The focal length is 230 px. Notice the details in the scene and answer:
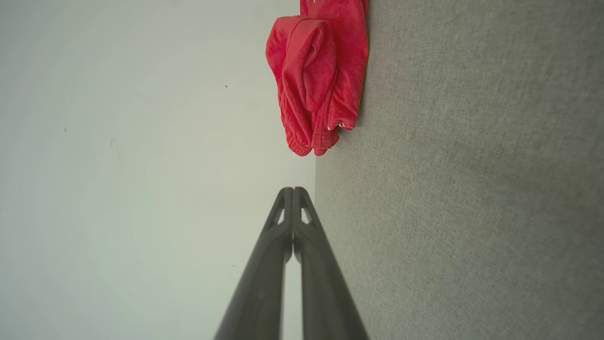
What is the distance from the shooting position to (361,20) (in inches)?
8.21

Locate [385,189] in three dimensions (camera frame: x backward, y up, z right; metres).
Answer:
(-0.218, 0.000, 0.078)

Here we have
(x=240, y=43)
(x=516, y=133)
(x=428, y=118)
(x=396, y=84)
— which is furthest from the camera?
(x=240, y=43)

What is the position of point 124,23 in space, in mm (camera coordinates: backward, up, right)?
(-491, 366, -392)

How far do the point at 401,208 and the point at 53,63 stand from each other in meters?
0.784

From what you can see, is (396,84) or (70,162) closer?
(396,84)

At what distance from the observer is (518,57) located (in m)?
0.098

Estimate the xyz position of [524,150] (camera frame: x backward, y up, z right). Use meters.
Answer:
(-0.102, 0.017, 0.101)

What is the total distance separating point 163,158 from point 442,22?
66.1 cm

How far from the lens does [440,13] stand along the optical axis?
0.445 ft

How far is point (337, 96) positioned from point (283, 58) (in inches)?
3.30

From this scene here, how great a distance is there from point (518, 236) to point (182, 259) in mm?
825

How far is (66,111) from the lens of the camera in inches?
21.36

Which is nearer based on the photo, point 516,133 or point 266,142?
point 516,133

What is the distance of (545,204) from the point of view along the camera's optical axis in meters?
0.097

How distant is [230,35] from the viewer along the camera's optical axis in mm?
521

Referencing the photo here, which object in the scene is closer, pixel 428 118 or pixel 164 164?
pixel 428 118

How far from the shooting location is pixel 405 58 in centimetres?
17.2

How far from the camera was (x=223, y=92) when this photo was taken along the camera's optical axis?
0.567 meters

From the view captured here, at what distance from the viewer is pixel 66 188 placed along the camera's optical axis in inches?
24.19

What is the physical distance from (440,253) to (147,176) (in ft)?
2.310

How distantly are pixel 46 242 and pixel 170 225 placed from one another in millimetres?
391

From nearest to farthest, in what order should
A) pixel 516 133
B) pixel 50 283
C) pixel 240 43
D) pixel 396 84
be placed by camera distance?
1. pixel 516 133
2. pixel 396 84
3. pixel 240 43
4. pixel 50 283
